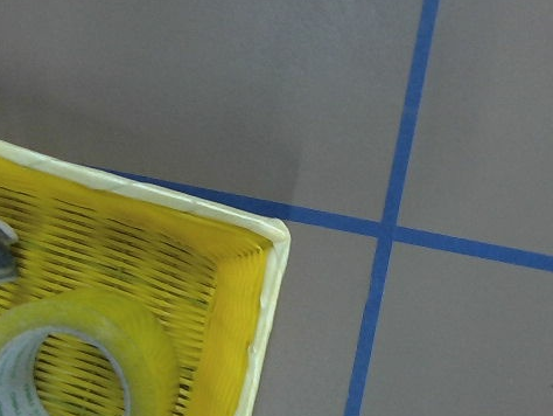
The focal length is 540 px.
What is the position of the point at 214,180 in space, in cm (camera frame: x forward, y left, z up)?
(35.2, 4.0, 1.8)

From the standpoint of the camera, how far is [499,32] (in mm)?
352

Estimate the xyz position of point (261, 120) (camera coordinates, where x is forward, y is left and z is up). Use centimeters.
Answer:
(35.3, 0.9, 5.6)

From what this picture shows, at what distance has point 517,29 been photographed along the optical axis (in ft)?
1.154

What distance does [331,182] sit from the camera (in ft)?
1.151

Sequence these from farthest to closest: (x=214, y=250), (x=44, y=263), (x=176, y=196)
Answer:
(x=44, y=263) > (x=214, y=250) > (x=176, y=196)

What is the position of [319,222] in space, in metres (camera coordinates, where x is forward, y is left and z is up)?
(0.350, -0.028, -0.010)

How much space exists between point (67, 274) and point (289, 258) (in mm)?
142

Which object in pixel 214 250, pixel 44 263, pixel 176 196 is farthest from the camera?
pixel 44 263

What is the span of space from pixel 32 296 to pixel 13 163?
100mm

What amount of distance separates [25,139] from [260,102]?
154 mm

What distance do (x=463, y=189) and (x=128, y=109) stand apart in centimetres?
22.4

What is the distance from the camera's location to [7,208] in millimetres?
347

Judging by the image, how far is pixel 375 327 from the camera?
347mm

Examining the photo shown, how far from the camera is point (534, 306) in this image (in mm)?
346

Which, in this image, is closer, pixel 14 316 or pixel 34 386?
pixel 14 316

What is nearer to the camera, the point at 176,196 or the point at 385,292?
the point at 176,196

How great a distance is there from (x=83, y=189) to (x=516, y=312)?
0.278m

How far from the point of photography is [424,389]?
346mm

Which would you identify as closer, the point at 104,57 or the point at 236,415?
the point at 236,415

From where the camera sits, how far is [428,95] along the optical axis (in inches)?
13.83

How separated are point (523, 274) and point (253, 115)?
0.205m

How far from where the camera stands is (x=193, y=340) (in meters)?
0.337
